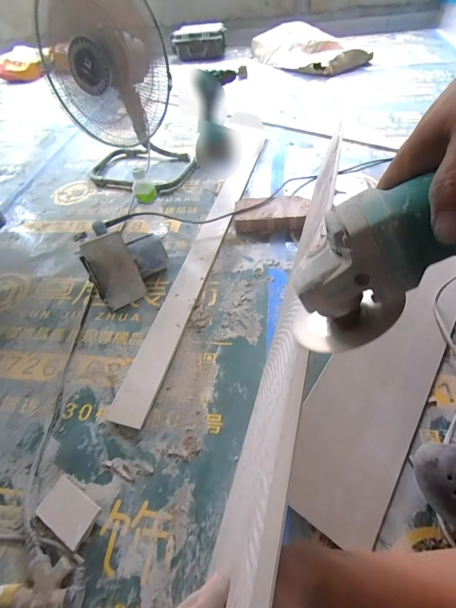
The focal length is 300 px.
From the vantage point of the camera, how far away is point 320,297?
24.0cm

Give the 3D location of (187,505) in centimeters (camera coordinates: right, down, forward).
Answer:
(-6.5, 32.2, 48.5)

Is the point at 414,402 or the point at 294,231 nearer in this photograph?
the point at 414,402

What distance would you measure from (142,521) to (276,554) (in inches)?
15.98

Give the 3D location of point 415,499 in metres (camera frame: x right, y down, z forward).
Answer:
(0.286, 0.298, 0.463)

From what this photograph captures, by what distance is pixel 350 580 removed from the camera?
20.2cm

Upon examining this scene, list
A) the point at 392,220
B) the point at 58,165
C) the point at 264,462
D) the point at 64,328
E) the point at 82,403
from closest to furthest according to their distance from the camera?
the point at 392,220 < the point at 264,462 < the point at 82,403 < the point at 64,328 < the point at 58,165

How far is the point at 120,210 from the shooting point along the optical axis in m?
1.03

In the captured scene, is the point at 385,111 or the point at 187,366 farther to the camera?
the point at 385,111

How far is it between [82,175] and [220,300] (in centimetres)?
89.0

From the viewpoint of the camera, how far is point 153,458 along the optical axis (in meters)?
0.53

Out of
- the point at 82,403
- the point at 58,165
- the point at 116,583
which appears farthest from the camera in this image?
the point at 58,165

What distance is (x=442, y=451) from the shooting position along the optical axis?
0.44 metres

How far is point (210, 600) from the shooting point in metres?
0.18

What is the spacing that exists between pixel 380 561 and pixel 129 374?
19.30 inches

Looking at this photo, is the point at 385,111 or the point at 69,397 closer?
the point at 69,397

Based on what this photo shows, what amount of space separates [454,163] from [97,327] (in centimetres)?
71.3

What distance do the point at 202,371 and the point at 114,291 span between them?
30.5 centimetres

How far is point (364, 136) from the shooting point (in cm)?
118.2

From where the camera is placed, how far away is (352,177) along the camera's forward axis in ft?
3.39

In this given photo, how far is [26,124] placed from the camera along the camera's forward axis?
5.428 feet

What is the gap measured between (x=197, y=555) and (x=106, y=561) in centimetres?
13.2

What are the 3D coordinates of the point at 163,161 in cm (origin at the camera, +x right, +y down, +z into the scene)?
(-25.5, -56.4, 119.8)
